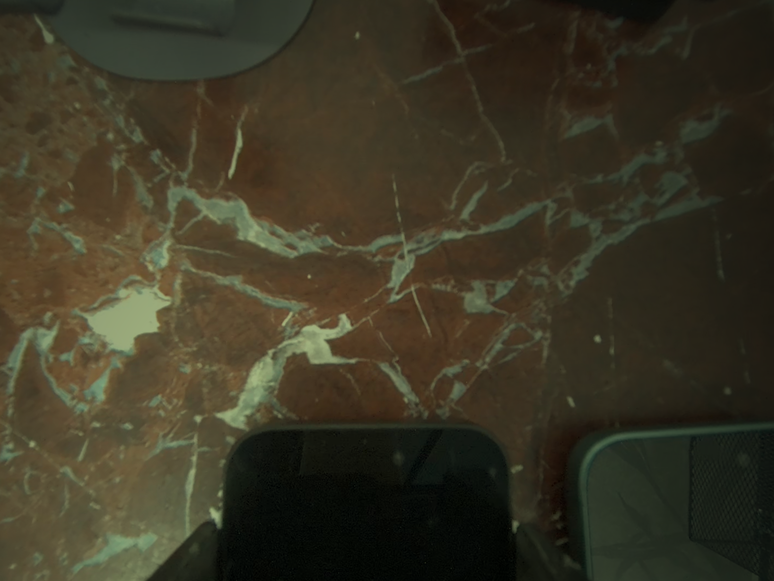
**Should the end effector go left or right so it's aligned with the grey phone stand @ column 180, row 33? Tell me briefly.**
Left.

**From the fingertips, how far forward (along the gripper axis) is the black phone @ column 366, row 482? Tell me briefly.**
Around 0.5cm forward.

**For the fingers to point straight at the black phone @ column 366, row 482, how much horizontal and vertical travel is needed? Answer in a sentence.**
Shift it 0.2cm to the right and 1.4cm up.

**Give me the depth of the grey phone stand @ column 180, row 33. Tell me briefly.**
Close to 10.6cm.

